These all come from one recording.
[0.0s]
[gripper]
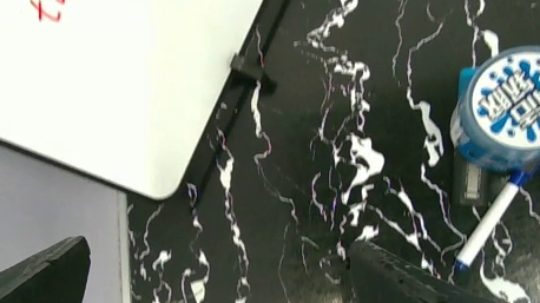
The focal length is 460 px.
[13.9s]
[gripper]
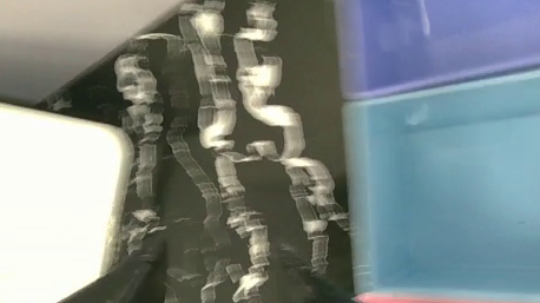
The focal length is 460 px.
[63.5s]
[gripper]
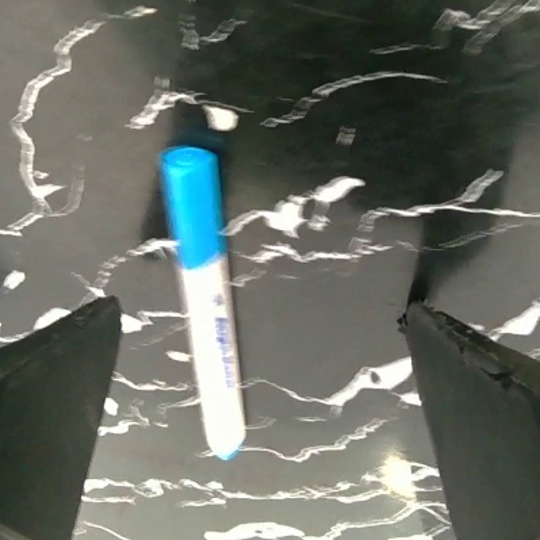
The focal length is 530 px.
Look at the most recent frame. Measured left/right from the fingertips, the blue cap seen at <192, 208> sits 1.8 centimetres to the left.
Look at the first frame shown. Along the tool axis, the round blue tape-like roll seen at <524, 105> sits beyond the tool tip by 13.1 centimetres.
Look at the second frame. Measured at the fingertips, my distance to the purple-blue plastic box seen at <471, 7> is 17.1 centimetres.
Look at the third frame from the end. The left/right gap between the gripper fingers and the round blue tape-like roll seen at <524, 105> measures 17.8 centimetres to the right.
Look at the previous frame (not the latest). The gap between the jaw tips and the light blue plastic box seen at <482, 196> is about 13.5 centimetres.
